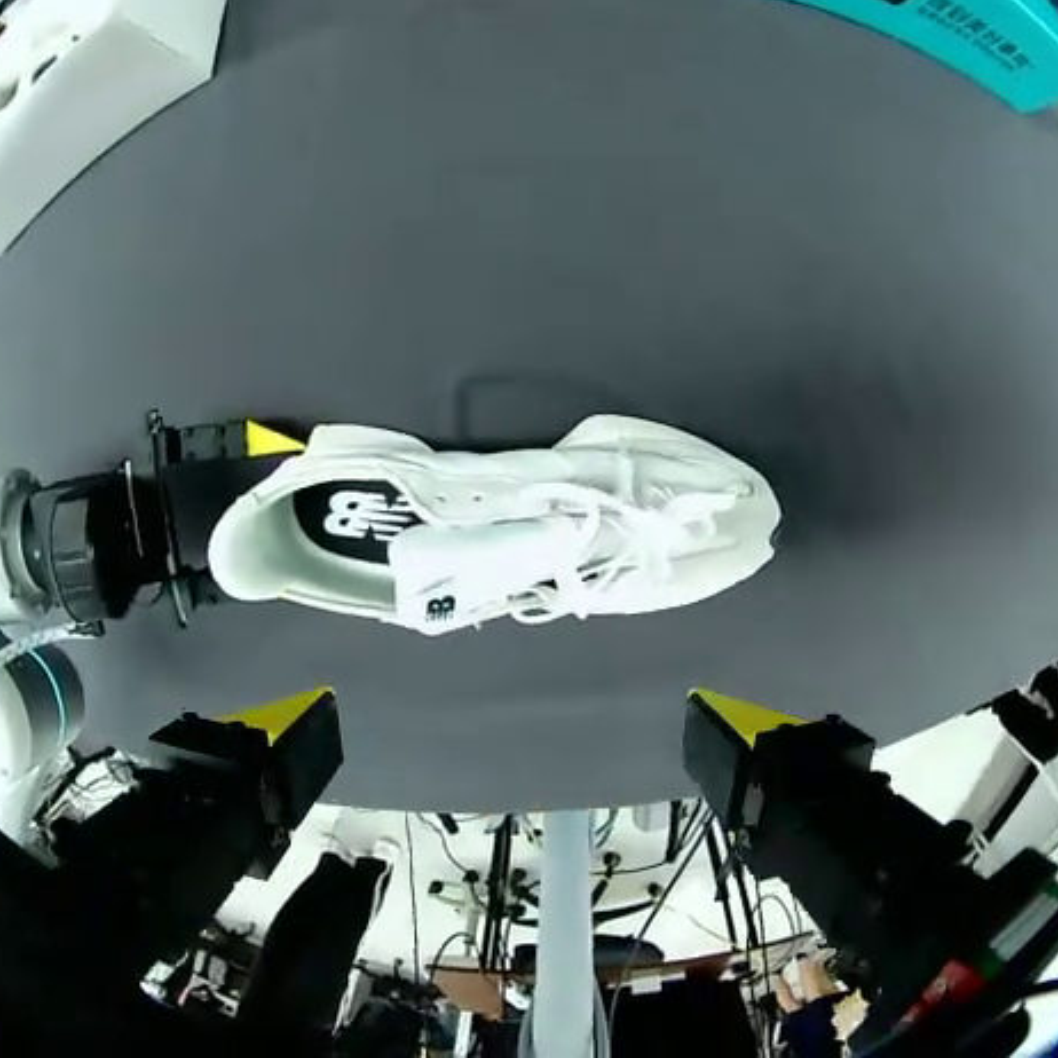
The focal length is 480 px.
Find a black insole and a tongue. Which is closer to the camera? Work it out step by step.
Black insole: at (349, 518), depth: about 24.5 cm
Tongue: at (456, 575), depth: about 16.9 cm
Depths: 16.9 < 24.5
Closer to the camera: tongue
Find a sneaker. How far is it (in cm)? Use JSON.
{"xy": [628, 518], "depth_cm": 19.2}
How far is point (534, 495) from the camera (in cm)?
18.9
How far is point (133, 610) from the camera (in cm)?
35.3
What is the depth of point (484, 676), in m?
0.33
